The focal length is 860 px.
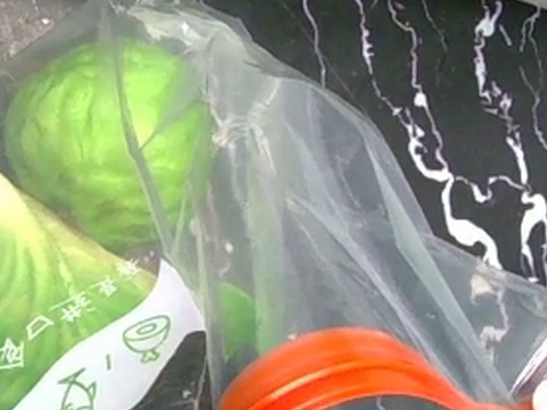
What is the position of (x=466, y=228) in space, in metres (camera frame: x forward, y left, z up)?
(0.432, -0.096, -0.012)

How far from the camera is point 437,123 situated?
424mm

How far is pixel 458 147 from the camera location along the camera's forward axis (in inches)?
16.92

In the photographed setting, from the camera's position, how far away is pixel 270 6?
38.2 cm

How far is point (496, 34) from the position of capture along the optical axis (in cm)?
44.1

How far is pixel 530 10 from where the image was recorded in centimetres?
45.1

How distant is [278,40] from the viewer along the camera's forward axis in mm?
383

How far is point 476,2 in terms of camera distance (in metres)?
0.435

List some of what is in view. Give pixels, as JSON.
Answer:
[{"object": "clear crinkly plastic zip-top bag", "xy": [341, 216]}, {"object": "green ball", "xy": [106, 129]}]

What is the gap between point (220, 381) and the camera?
0.115 m
